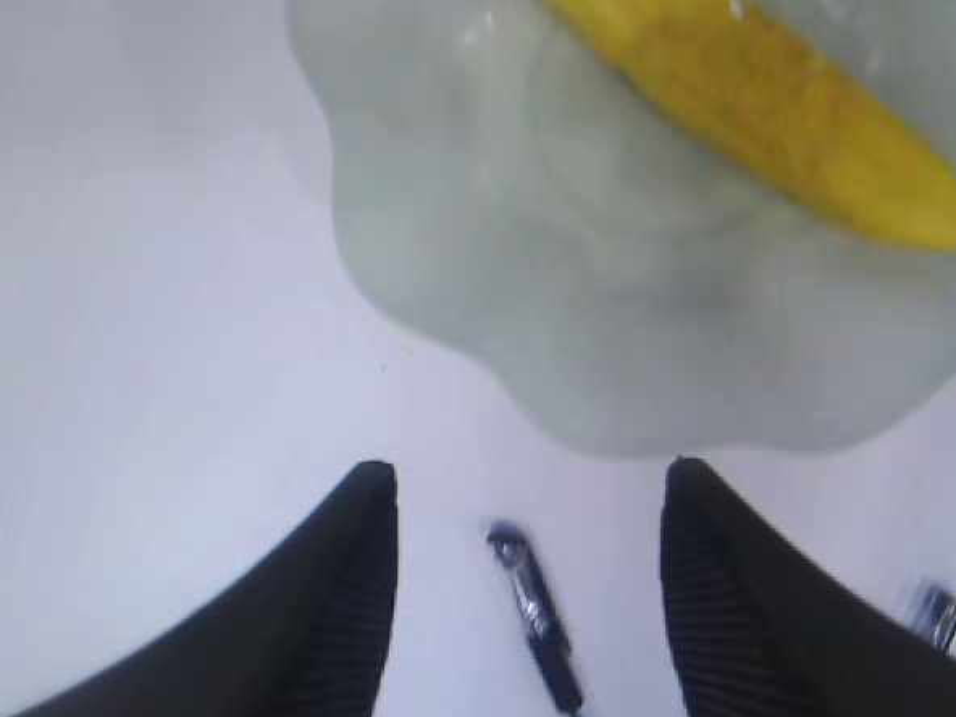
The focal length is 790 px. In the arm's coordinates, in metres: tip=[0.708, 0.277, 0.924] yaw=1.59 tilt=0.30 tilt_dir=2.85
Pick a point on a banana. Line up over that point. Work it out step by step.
Banana: at (654, 10)
Where the gripper would land: (486, 368)
Error right in the image ~ 0.046 m
Error up in the image ~ 0.107 m
Image right, in the arm's axes = (cos(yaw), sin(yaw)) = (cos(1.59), sin(1.59)) = (-0.019, 1.000)
Image up, in the arm's axes = (-sin(yaw), cos(yaw)) = (-1.000, -0.019)
Move = error right * image right + error up * image up = 0.046 * (-0.019, 1.000) + 0.107 * (-1.000, -0.019) = (-0.108, 0.044) m
Target = tip + move = (0.708, 0.277) + (-0.108, 0.044) = (0.600, 0.321) m
Distance to move = sqrt((-0.108)**2 + 0.044**2) = 0.117 m
Already lined up (within 0.02 m)? 0.117 >= 0.02, so no
